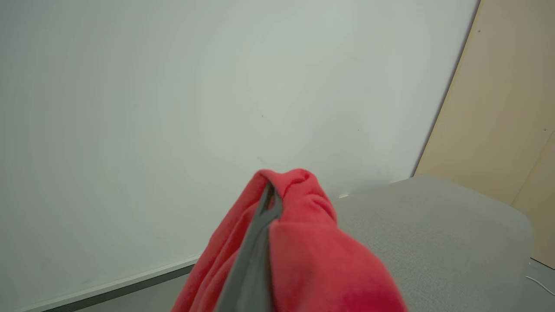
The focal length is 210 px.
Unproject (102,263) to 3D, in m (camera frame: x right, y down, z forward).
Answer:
(-0.515, 0.290, 0.595)

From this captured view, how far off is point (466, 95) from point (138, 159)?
5.247ft

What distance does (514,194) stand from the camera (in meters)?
1.008

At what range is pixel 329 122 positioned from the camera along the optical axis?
88.8 centimetres

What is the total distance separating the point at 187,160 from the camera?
24.71 inches

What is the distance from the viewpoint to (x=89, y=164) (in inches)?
19.58

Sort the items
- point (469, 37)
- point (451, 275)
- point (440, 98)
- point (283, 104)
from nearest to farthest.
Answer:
point (451, 275) < point (283, 104) < point (469, 37) < point (440, 98)

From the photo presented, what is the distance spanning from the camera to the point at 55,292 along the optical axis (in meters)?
0.550

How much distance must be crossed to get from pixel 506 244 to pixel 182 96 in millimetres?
1055

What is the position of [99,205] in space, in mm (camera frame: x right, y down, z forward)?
(-469, 107, 540)

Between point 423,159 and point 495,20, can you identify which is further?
point 423,159

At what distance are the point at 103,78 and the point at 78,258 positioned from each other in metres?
0.490

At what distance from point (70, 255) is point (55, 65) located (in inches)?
18.93

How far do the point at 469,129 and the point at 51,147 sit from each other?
5.721 ft

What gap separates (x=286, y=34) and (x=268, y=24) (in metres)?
0.069

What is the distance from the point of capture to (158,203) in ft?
2.049

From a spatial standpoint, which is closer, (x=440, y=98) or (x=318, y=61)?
(x=318, y=61)

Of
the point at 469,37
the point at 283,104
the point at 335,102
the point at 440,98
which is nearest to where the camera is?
the point at 283,104

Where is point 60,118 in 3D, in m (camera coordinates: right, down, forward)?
(-0.474, -0.100, 0.439)

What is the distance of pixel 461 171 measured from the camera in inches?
47.56

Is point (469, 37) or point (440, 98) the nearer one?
point (469, 37)

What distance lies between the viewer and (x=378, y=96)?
998 mm

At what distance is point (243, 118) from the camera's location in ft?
2.220
